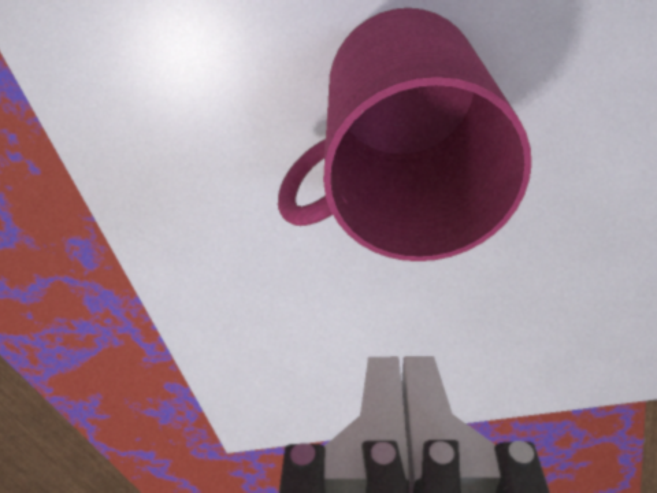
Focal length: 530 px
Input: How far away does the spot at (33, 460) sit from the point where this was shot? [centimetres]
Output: 218.3 centimetres
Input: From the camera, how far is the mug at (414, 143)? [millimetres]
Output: 325 millimetres
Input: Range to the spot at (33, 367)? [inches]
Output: 18.2 inches
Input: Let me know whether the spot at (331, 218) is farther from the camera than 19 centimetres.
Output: Yes
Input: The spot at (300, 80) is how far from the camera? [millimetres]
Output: 308 millimetres
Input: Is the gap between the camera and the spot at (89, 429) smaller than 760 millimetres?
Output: Yes
